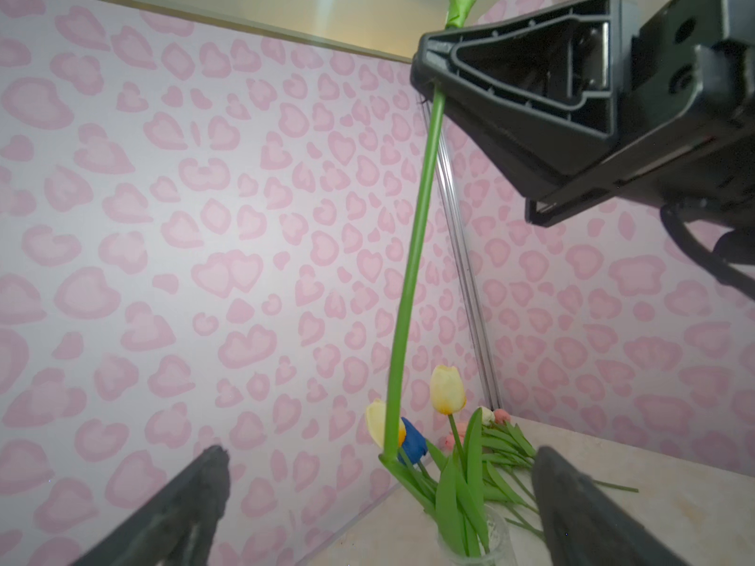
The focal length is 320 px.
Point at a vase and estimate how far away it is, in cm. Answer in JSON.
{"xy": [499, 537], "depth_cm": 28.9}
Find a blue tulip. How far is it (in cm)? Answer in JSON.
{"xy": [415, 443], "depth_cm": 31.3}
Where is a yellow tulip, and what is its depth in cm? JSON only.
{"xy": [446, 386], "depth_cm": 31.2}
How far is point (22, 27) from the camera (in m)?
0.452
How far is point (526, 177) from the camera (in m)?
0.143
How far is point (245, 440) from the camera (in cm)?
55.2
